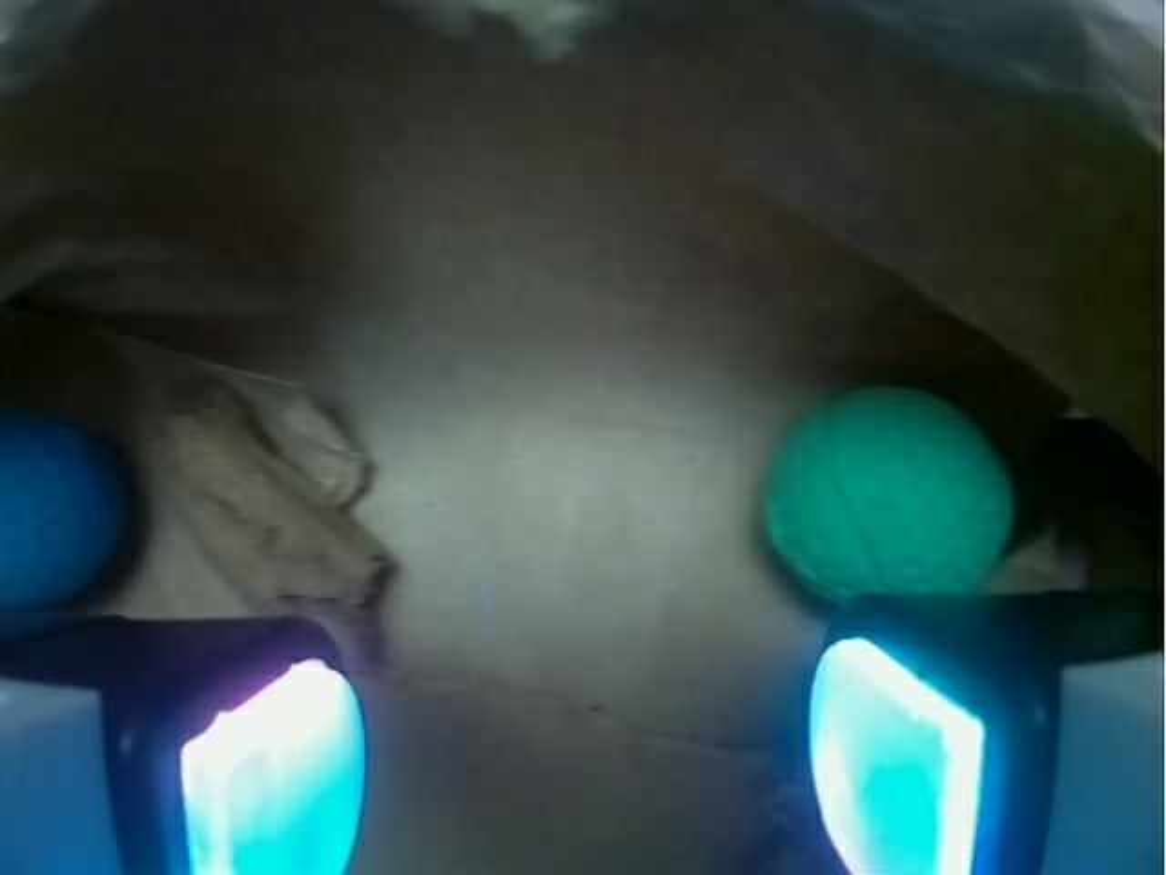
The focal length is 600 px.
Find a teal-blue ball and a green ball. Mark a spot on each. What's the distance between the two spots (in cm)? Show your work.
Teal-blue ball: pixel (53, 513), depth: about 10.5 cm
Green ball: pixel (888, 494), depth: about 9.1 cm
Difference in the image plane: about 14.5 cm
Depth difference = 10.5 - 9.1 = 1.4 cm
Total distance = sqrt(difference in the image plane^2 + depth difference^2) = sqrt(14.5^2 + 1.4^2) = 14.6 cm
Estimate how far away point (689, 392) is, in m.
0.130
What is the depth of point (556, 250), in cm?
11.8
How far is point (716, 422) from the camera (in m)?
0.130
